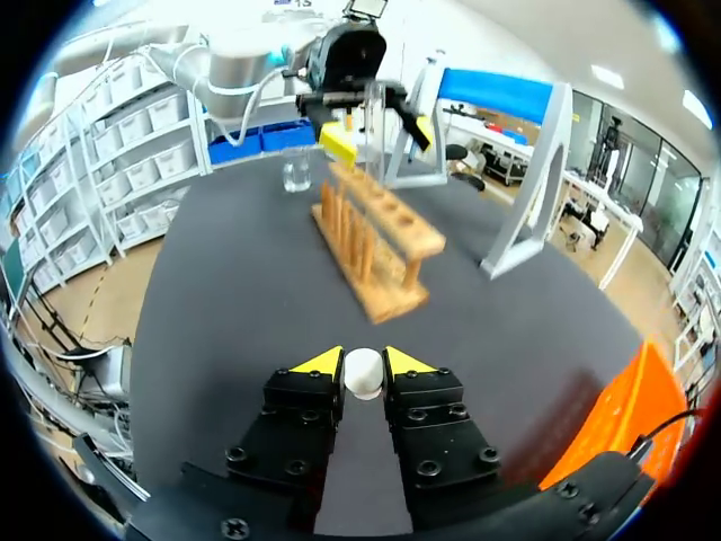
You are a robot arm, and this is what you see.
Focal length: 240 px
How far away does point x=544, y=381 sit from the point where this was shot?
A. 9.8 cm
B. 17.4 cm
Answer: B. 17.4 cm
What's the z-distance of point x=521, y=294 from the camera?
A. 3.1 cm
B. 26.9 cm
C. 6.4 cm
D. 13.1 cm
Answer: B. 26.9 cm
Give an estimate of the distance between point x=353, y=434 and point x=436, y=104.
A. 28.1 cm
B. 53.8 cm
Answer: B. 53.8 cm
